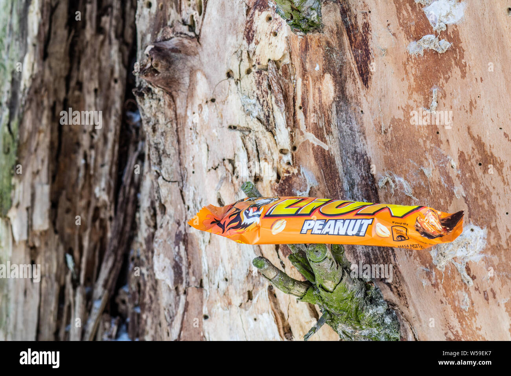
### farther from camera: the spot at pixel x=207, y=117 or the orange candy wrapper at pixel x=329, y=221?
The spot at pixel x=207, y=117.

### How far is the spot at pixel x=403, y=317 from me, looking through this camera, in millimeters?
~384 mm.

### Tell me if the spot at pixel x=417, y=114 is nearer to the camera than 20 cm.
No.

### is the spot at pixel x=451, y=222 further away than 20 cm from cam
Yes.

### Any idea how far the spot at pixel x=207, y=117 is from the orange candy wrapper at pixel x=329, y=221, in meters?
~0.161 m.

